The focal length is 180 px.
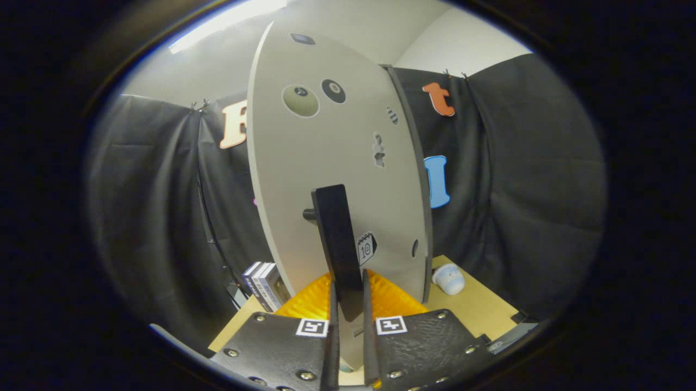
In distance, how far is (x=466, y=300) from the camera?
1.327ft

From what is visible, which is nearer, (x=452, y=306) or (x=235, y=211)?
(x=452, y=306)

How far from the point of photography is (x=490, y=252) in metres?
0.719

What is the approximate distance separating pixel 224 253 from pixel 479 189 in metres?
1.375

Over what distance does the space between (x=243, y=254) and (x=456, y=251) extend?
1088mm

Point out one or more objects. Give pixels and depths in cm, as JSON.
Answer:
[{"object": "wooden table", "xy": [478, 309], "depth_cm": 34.2}]

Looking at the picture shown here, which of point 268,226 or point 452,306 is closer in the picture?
point 268,226

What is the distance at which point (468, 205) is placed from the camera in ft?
2.344

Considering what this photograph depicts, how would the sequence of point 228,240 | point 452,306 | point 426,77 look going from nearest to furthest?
point 452,306
point 426,77
point 228,240

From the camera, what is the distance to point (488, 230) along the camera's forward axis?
0.742m

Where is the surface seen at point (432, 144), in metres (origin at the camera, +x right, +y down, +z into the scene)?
(0.338, -0.283, 0.662)

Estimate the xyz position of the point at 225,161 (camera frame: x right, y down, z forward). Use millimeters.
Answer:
(-638, -237, 707)

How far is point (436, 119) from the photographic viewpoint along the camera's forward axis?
0.644 meters

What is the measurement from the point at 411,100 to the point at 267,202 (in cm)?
79.2

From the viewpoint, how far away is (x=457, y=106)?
0.634m

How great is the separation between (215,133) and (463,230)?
1401mm

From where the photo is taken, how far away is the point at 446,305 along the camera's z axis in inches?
16.57

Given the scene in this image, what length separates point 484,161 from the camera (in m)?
0.682
